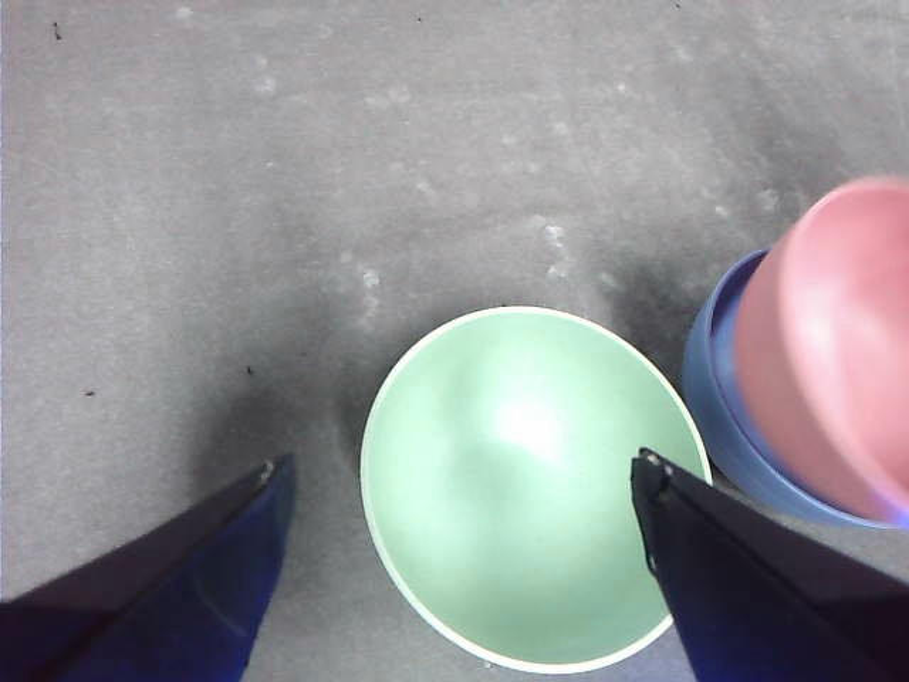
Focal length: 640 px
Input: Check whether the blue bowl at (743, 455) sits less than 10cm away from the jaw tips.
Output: No
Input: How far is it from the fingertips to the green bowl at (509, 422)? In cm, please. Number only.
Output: 20.7
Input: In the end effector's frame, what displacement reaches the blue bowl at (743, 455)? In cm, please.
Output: 12.3 right, then 7.6 down, then 13.7 forward
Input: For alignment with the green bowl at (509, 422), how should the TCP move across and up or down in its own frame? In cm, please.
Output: 2.3 right, then 8.6 down
